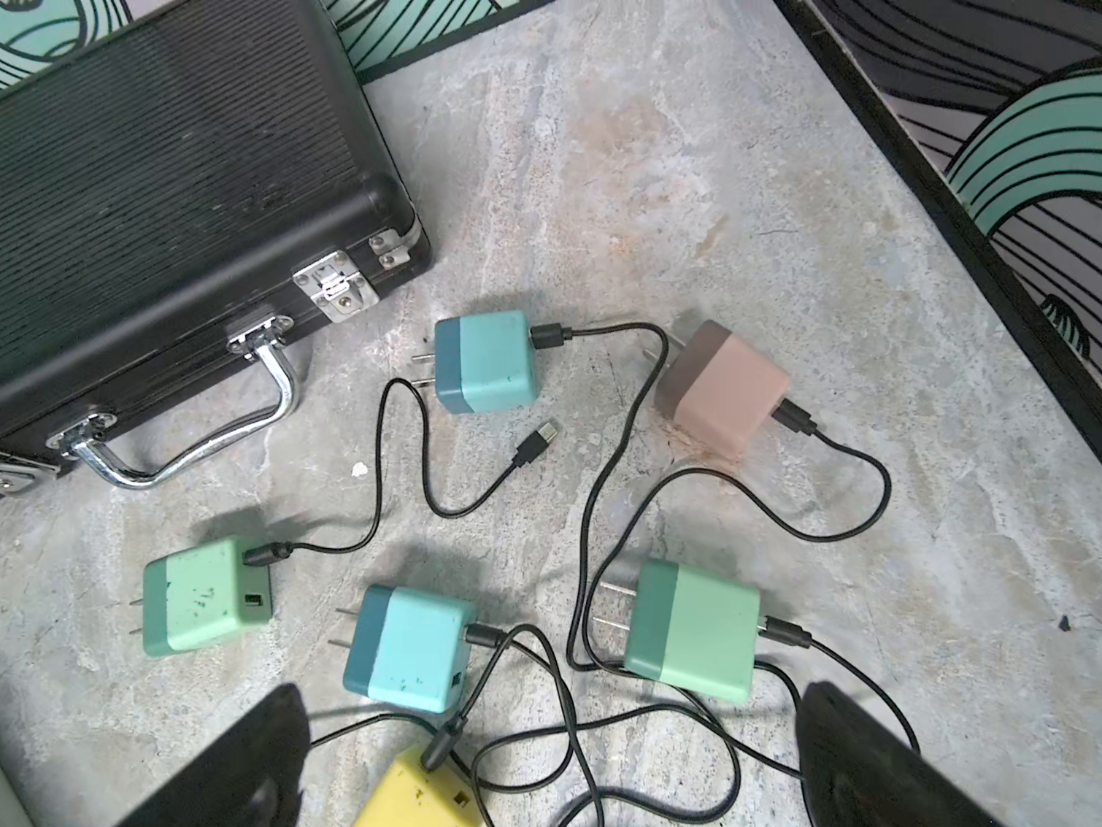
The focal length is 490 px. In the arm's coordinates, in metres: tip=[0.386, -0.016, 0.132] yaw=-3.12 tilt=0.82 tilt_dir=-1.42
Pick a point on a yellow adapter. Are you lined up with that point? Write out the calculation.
Yellow adapter: pixel (417, 825)
Going straight down, the gripper lands at: (585, 664)
Gap right in the picture ≈ -0.063 m
Gap up in the picture ≈ -0.052 m
Picture right, in the arm's axes = (cos(yaw), sin(yaw)) = (cos(-3.12), sin(-3.12)) = (-1.000, -0.022)
Picture up, in the arm's axes = (-sin(yaw), cos(yaw)) = (0.022, -1.000)
Move = gap right · picture right + gap up · picture up = -0.063 · (-1.000, -0.022) + (-0.052) · (0.022, -1.000) = (0.062, 0.053) m
Target = tip + move = (0.386, -0.016) + (0.062, 0.053) = (0.448, 0.037) m
Distance to move = √(0.062² + 0.053²) = 0.082 m
Lined up (within 0.02 m)? 0.082 ≥ 0.02, so no
